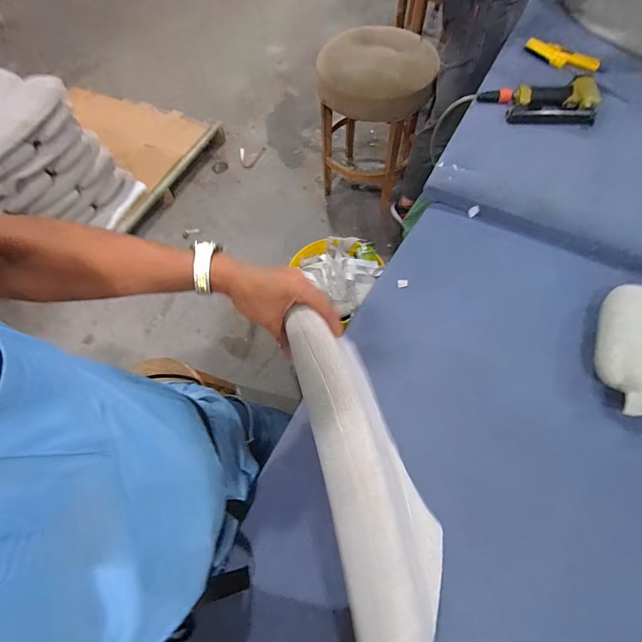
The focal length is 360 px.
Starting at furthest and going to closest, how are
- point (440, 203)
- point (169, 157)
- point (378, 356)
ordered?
point (169, 157), point (440, 203), point (378, 356)

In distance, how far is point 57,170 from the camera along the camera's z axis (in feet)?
4.585

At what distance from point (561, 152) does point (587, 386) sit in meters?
0.512

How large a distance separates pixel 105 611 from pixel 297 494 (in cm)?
32.0

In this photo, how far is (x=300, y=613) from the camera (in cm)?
46.4

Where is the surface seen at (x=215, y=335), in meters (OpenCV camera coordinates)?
(-0.444, 0.062, 1.496)

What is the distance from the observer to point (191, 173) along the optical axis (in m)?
1.905

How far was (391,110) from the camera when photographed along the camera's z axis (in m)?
1.262

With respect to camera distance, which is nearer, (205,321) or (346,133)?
(205,321)

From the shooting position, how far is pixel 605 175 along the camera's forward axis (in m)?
0.733

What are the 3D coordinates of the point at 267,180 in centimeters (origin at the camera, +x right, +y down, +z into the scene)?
(-28.9, -75.2, 191.3)

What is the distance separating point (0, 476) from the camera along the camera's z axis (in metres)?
0.178

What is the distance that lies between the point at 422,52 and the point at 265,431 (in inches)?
54.74

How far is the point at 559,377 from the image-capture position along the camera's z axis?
56.5 cm

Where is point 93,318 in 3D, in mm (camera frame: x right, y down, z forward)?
(-943, -11, 1477)

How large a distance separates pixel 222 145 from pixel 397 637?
220.8 cm

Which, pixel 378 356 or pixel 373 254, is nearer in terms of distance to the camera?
pixel 378 356

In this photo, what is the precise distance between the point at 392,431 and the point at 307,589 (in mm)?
244

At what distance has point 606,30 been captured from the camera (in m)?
0.929

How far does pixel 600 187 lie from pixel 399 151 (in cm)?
104.4

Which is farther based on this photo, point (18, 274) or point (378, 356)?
point (378, 356)

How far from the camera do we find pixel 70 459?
0.704 feet

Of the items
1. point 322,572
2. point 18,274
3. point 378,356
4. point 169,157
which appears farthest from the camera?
point 169,157
